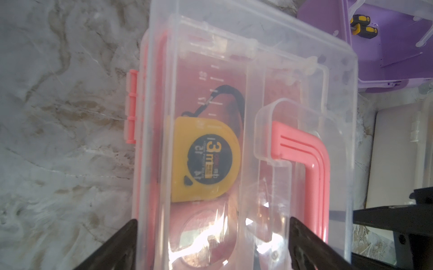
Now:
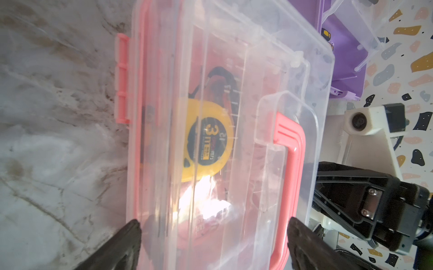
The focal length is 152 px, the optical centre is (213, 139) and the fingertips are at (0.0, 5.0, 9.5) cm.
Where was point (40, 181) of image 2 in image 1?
[109, 227]
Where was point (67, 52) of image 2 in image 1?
[119, 124]
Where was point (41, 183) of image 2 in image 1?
[110, 228]
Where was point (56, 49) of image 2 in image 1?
[112, 125]
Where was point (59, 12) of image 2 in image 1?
[112, 97]
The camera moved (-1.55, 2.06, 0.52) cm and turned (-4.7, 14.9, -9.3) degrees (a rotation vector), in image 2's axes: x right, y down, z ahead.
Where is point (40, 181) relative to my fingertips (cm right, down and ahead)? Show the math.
Same point in image 1: (109, 227)
Lens distortion: small, but non-square pixels can throw off triangulation
Depth by eye ≈ 12.6 cm
Right of the camera ≈ -14.5 cm
Down from the camera ≈ 3.3 cm
Offset = (right, down, depth) - fingertips = (-14.5, 3.3, 12.6) - (0.0, 5.0, 9.5) = (-14.5, -1.7, 3.1) cm
Would closing now pinch that exact spot? no
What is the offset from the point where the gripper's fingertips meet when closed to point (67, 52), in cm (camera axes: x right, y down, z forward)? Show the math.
Same point in image 1: (119, 124)
Lens distortion: small, but non-square pixels can throw off triangulation
Depth by eye ≈ 12.5 cm
Right of the camera ≈ -12.1 cm
Down from the camera ≈ -6.8 cm
Offset = (right, down, depth) - fingertips = (-12.1, -6.8, 12.5) - (0.0, 5.0, 9.5) = (-12.1, -11.8, 3.0) cm
Would closing now pinch that exact spot? no
